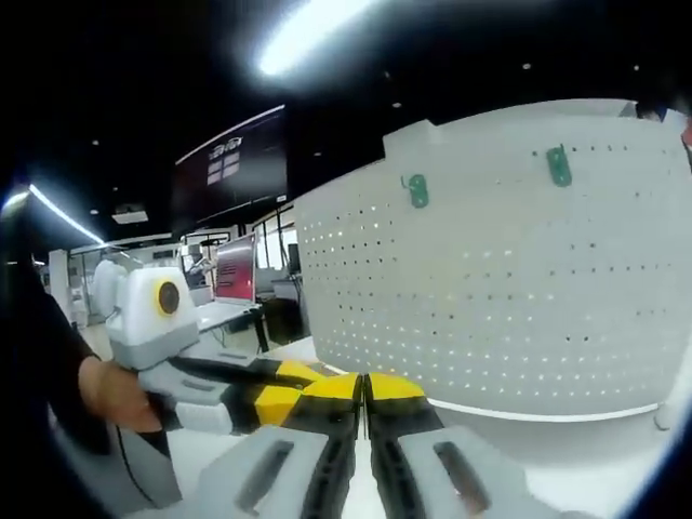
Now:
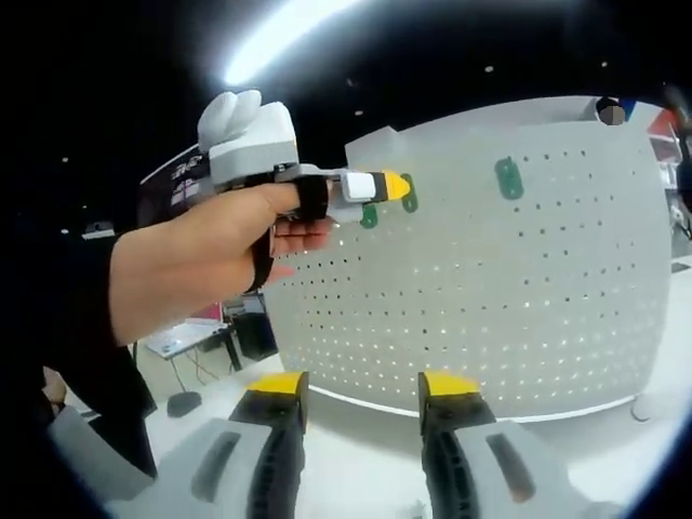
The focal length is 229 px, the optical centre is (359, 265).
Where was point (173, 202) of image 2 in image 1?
[210, 182]
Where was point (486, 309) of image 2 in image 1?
[521, 299]
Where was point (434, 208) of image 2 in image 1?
[473, 191]
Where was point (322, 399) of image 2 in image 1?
hidden
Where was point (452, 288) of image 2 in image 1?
[489, 274]
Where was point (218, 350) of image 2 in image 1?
[247, 332]
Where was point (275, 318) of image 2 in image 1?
[305, 299]
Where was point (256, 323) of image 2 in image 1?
[286, 309]
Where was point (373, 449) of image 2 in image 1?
hidden
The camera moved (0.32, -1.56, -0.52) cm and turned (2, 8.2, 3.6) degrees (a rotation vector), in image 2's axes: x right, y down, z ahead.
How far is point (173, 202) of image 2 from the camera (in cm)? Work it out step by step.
Same point in image 1: (210, 182)
Lens distortion: too large to triangulate
Depth by eye: about 59.7 cm
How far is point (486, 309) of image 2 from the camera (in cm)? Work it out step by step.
Same point in image 1: (521, 299)
Lens distortion: too large to triangulate
Depth by eye: about 22.7 cm
